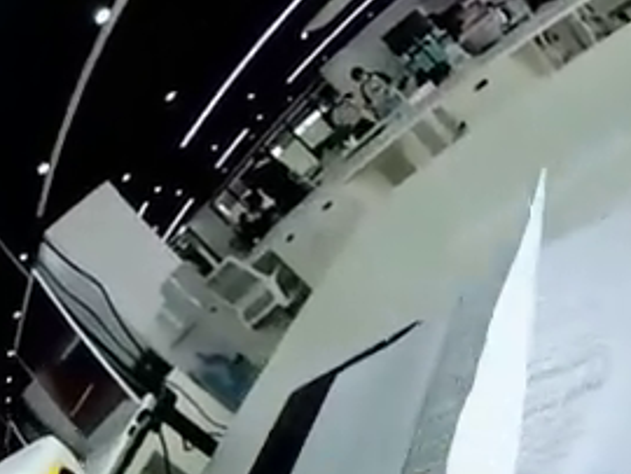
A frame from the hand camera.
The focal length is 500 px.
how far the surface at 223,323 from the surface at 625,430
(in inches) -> 148.1 in
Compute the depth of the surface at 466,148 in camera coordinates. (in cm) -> 95.1 cm
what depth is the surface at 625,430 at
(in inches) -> 6.6 in
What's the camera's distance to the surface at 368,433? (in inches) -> 14.3 in
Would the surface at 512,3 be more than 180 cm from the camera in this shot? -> Yep
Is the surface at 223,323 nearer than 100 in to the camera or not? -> Nope
